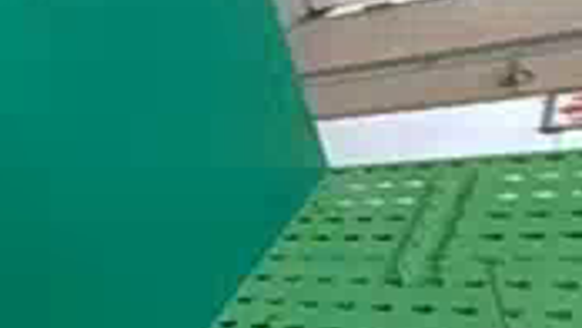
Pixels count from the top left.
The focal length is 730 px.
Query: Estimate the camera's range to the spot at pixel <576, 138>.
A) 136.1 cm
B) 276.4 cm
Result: A
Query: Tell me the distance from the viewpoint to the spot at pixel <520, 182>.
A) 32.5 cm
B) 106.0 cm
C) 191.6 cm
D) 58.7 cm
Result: B
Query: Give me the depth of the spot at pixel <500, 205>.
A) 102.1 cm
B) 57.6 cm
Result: A
